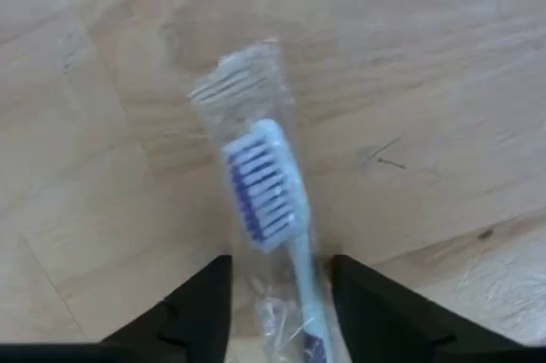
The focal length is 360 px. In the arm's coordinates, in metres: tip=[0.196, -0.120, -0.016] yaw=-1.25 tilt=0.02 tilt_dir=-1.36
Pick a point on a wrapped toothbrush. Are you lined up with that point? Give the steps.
Wrapped toothbrush: at (272, 212)
Where the gripper would land: (280, 266)
Offset right in the image ≈ -0.004 m
Offset up in the image ≈ 0.022 m
Image right, in the arm's axes = (cos(yaw), sin(yaw)) = (cos(-1.25), sin(-1.25)) = (0.315, -0.949)
Image up, in the arm's axes = (-sin(yaw), cos(yaw)) = (0.949, 0.315)
Move = offset right × image right + offset up × image up = -0.004 × (0.315, -0.949) + 0.022 × (0.949, 0.315) = (0.020, 0.011) m
Goal = tip + move = (0.196, -0.120) + (0.020, 0.011) = (0.216, -0.109) m
Distance to move = √(0.020² + 0.011²) = 0.023 m
Lined up (within 0.02 m)? 0.023 ≥ 0.02, so no
